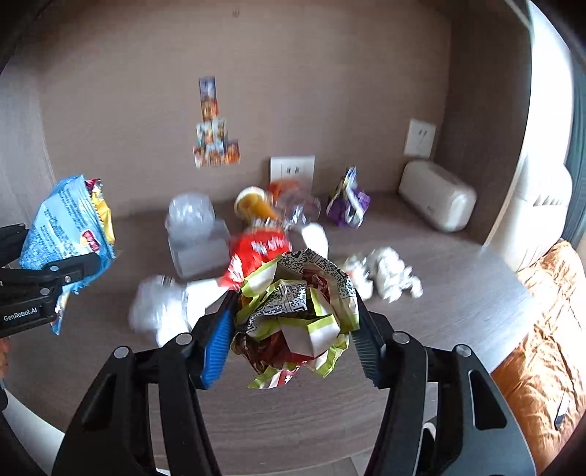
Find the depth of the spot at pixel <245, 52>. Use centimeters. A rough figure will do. 27 cm
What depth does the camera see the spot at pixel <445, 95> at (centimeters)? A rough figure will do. 35 cm
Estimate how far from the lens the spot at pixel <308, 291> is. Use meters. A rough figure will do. 0.10 m
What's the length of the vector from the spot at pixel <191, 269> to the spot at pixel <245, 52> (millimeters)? 355 mm
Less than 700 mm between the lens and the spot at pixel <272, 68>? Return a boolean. true
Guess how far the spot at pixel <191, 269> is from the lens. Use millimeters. 292 mm
